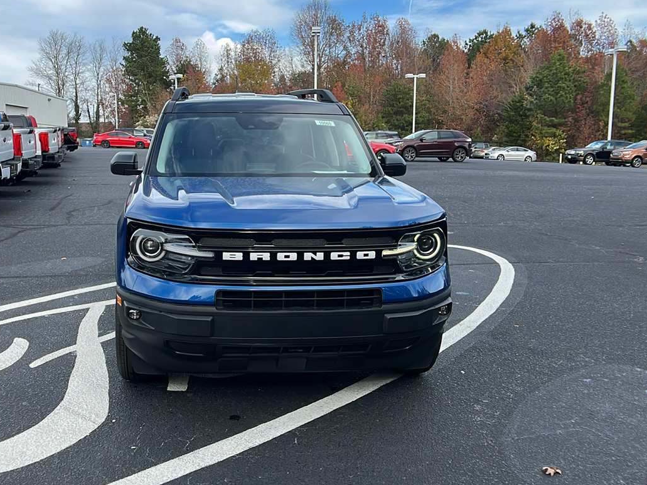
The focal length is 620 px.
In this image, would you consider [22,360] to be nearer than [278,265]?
No

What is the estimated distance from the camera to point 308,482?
9.28 feet

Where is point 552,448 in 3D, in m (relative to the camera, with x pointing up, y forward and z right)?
(-1.05, 3.27, 1.16)

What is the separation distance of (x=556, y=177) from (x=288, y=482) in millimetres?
20884

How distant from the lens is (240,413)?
11.4 ft

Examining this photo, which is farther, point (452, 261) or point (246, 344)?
point (452, 261)

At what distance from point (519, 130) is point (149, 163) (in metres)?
60.5

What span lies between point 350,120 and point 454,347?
196cm

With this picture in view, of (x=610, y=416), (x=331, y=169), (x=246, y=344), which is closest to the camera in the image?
(x=246, y=344)

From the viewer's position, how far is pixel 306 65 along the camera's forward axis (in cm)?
6446

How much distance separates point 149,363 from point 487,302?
3.73 m

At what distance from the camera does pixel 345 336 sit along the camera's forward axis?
121 inches

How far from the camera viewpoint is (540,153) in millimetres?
58356

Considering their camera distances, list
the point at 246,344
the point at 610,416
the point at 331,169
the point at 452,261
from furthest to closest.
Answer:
1. the point at 452,261
2. the point at 331,169
3. the point at 610,416
4. the point at 246,344

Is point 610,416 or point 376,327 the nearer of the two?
point 376,327

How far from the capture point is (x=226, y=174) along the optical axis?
4252 millimetres

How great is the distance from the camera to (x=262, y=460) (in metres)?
2.99

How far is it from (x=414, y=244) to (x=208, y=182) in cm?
142

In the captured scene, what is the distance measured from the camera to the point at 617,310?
5.91 meters

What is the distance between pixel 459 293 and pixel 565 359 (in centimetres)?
178

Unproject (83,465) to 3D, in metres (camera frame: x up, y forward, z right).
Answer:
(-1.07, 2.85, -1.15)

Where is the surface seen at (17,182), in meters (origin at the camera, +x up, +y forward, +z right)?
(1.66, 16.55, -8.50)

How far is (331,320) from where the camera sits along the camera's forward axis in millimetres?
3028
